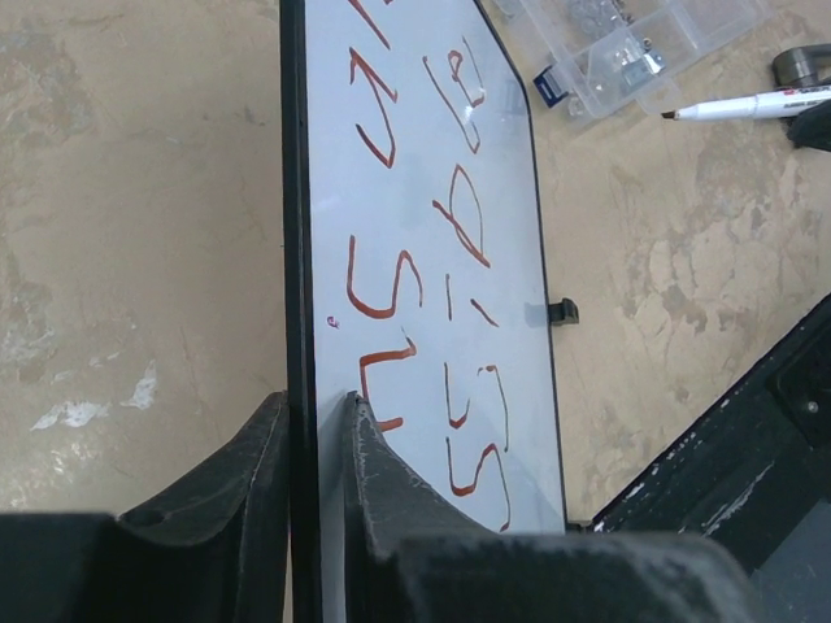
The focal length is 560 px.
[request] From fingertips to the whiteboard at column 426, row 236, what's the distance, in inches?
[reply] about 3.5 in
[request] Where is the marker at column 778, row 104 left-right relative to the gripper fingers, and how far, in inches?
[reply] 7.2 in to the right
[request] What's the approach distance from the fingertips to the marker at column 778, row 104, in inches?
[reply] about 5.2 in
